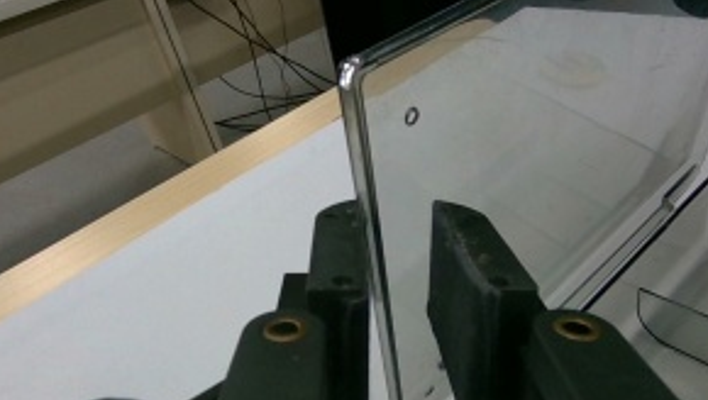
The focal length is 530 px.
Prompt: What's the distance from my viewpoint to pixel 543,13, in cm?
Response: 10.7 centimetres.

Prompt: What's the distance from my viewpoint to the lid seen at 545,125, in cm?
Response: 13.1 centimetres.

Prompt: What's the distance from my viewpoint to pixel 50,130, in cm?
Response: 148.2 centimetres.

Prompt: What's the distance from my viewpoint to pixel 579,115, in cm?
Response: 14.5 centimetres.

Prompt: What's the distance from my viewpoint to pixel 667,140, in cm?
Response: 20.1 centimetres.

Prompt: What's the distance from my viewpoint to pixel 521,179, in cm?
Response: 13.5 centimetres.

